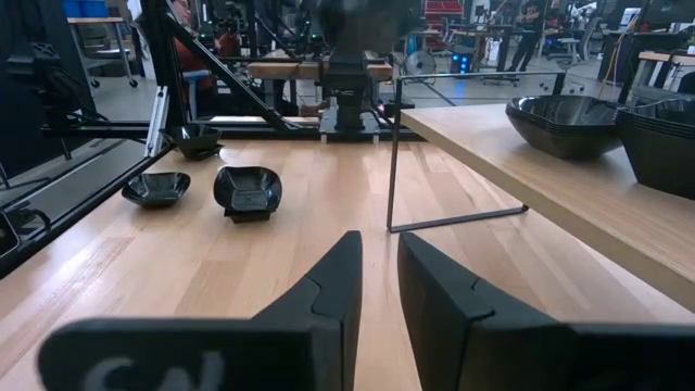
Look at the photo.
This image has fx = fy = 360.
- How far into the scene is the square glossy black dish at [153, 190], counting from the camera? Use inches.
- about 21.1 inches
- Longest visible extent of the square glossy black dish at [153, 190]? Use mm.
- about 90 millimetres
